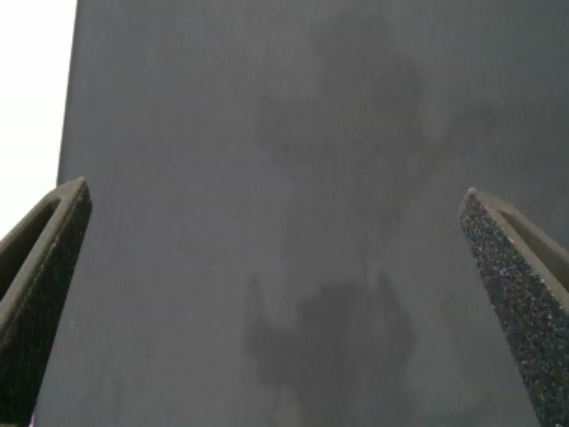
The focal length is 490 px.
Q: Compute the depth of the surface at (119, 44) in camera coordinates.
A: around 455 mm
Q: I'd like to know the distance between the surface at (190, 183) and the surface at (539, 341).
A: around 361 mm
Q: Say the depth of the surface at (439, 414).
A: around 383 mm
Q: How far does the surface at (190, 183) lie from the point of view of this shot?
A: around 430 mm
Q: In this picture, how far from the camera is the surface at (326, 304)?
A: around 404 mm
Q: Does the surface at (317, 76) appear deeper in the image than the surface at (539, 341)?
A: yes
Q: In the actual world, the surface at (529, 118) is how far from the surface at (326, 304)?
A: around 215 mm
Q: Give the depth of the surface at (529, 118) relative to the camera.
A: around 402 mm
